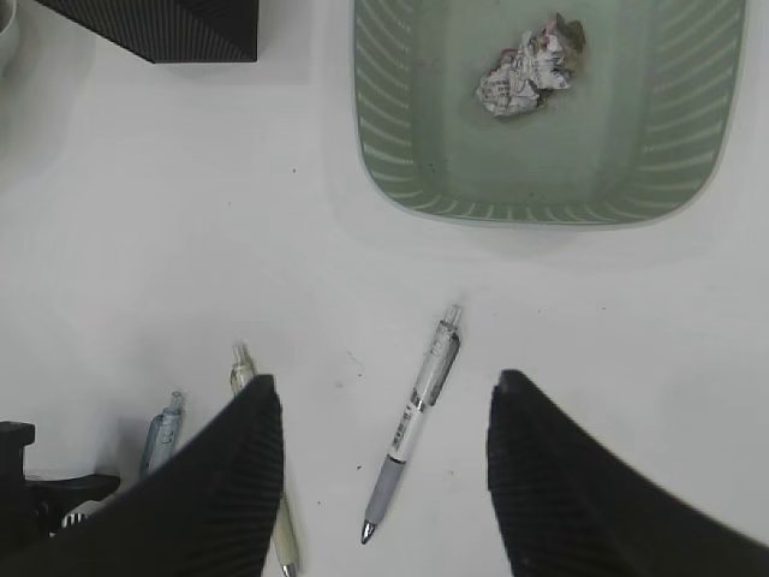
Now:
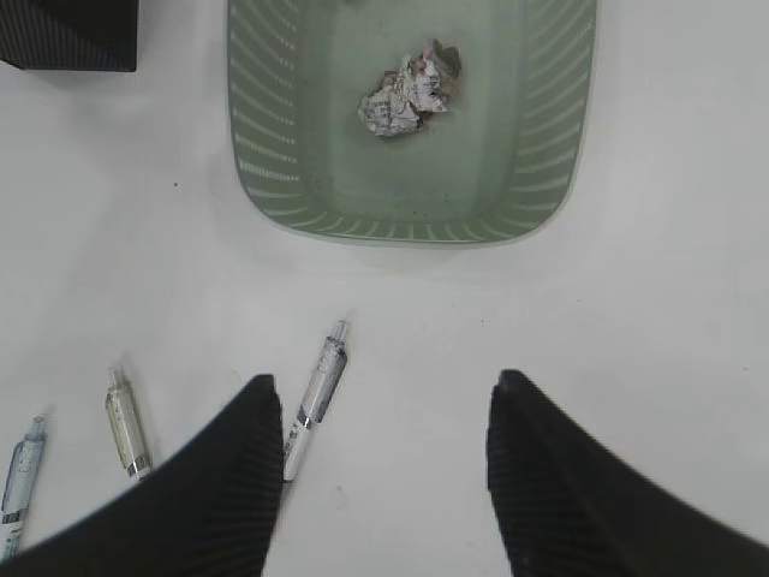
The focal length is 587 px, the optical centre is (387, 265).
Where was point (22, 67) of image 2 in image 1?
[153, 61]
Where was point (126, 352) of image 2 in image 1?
[249, 331]
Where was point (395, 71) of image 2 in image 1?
[514, 48]
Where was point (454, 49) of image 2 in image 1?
[578, 23]
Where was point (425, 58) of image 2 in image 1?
[548, 33]
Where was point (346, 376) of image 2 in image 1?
[460, 360]
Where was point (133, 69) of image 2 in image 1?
[255, 59]
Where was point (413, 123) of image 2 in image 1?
[533, 101]
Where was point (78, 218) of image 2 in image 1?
[206, 203]
